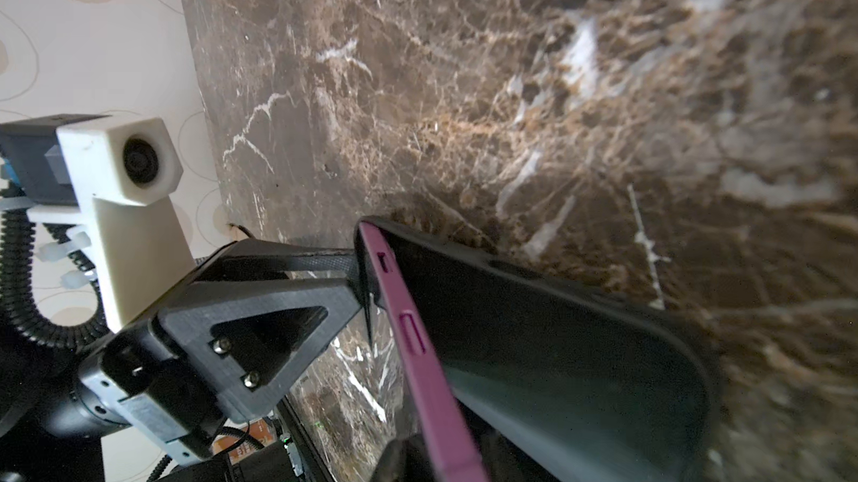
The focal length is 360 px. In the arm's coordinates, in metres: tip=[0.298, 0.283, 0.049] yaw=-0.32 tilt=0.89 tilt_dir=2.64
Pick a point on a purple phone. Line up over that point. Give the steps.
Purple phone: pixel (456, 459)
Going straight down, the gripper lands at: (521, 397)
Error right in the picture ~ 0.019 m, ignoring height (the point only appears left of the landing spot because of the viewpoint)
Error up in the picture ~ 0.023 m, ignoring height (the point only appears below the landing spot because of the viewpoint)
Picture right, in the arm's axes = (cos(yaw), sin(yaw)) = (cos(-0.32), sin(-0.32)) = (0.949, -0.315)
Picture up, in the arm's axes = (-sin(yaw), cos(yaw)) = (0.315, 0.949)
Move = error right * picture right + error up * picture up = 0.019 * (0.949, -0.315) + 0.023 * (0.315, 0.949) = (0.025, 0.016) m
Goal = tip + move = (0.298, 0.283) + (0.025, 0.016) = (0.323, 0.299) m
Distance to move = sqrt(0.025**2 + 0.016**2) = 0.030 m
Lined up already (within 0.02 m)? 0.030 >= 0.02, so no
